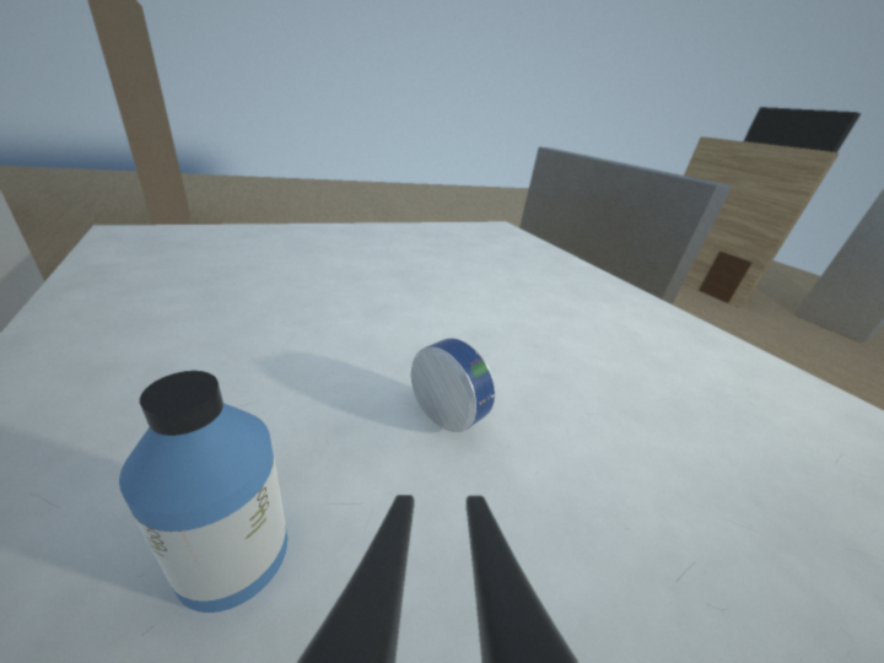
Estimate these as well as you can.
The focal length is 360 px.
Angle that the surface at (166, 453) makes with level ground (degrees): 54
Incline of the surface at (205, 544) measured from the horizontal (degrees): 90
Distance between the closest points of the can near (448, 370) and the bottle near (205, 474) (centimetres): 15.0
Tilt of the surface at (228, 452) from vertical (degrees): 35
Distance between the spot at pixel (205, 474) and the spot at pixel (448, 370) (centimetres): 19.0
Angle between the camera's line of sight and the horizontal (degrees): 31
